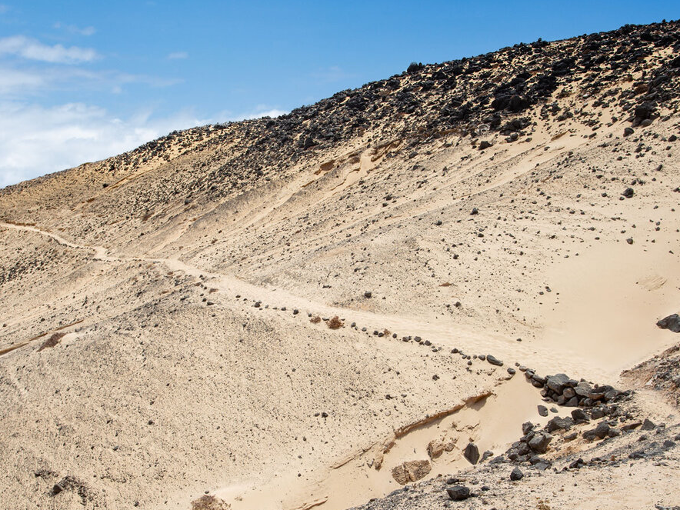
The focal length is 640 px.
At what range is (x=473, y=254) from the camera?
15.9 m

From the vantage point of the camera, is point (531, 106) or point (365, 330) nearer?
point (365, 330)

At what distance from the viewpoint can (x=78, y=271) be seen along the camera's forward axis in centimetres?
2368

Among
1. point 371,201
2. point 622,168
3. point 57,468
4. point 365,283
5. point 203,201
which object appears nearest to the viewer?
point 57,468

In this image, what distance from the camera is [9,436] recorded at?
11093 millimetres

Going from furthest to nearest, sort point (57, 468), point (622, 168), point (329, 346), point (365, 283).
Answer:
point (622, 168)
point (365, 283)
point (329, 346)
point (57, 468)

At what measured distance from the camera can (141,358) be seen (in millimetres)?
12640

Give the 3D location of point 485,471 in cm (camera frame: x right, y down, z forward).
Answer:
(186, 280, 829)

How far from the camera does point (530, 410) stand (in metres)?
10.7

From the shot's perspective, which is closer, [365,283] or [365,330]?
[365,330]

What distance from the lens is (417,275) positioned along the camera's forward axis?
15.3 metres

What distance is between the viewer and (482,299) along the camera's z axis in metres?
14.3

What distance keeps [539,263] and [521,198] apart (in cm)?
353

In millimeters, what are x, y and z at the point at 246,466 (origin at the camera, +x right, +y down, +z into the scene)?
(-1532, 3451, 10219)

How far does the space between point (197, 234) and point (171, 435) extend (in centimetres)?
1528

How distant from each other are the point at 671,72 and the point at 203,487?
70.5 ft

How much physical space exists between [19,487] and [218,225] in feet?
53.9

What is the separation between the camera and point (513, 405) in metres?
10.9

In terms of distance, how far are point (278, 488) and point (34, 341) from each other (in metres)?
8.72

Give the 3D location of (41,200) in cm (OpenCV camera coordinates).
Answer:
(-1761, -321, 3644)

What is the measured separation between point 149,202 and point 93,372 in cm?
2050

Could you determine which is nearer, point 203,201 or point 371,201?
point 371,201

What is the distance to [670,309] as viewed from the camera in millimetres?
13834
